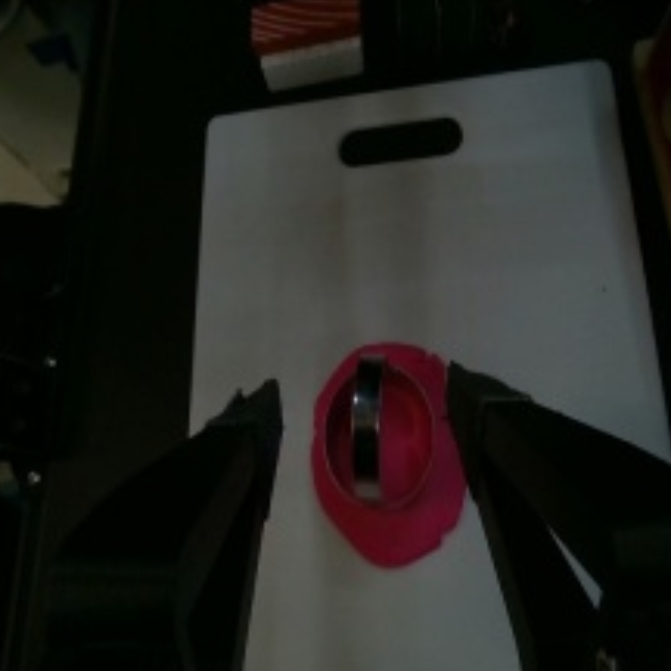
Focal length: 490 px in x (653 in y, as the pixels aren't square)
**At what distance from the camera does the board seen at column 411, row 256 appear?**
~31 centimeters

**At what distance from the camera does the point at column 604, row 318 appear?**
~28 centimeters

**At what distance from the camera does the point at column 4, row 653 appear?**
~30 centimeters

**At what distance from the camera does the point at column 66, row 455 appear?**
~32 centimeters

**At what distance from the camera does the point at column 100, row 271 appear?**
~36 centimeters

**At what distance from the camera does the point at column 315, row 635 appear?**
~27 centimeters

